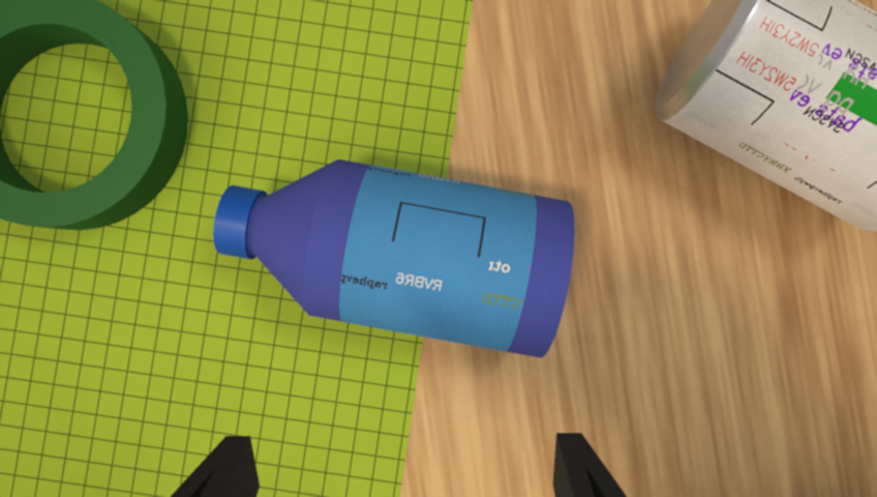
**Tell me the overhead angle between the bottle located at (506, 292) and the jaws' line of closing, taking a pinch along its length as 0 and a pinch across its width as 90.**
11 deg

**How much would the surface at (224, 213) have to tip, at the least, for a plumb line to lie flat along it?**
83 deg

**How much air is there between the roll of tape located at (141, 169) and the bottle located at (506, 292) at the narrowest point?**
4.2 centimetres

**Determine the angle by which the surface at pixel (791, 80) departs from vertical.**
62 deg

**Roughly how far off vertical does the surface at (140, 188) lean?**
1 deg

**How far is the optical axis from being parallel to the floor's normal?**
2 deg

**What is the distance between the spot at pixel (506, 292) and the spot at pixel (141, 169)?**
17.1 centimetres

